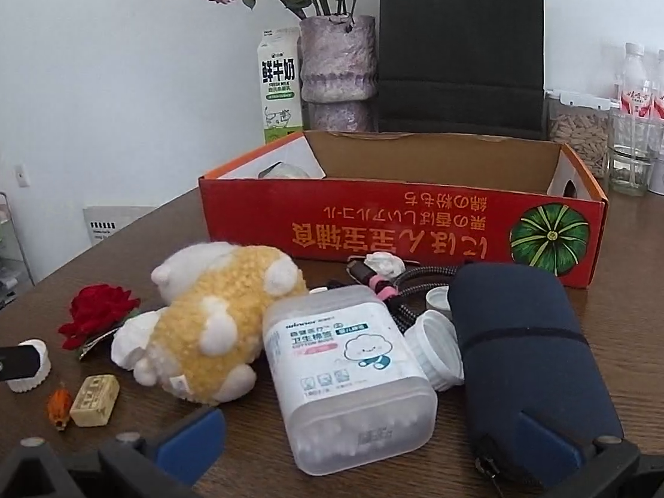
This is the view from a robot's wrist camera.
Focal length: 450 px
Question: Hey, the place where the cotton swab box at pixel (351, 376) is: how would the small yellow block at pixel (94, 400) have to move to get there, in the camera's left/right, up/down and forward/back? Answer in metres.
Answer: 0.147 metres to the right, 0.024 metres up and 0.029 metres back

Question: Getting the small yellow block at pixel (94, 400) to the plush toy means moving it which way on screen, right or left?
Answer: right

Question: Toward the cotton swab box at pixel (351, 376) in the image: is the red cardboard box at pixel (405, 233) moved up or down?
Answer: down

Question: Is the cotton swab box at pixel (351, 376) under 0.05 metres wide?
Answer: no

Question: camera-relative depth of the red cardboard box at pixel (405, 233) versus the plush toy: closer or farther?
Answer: farther

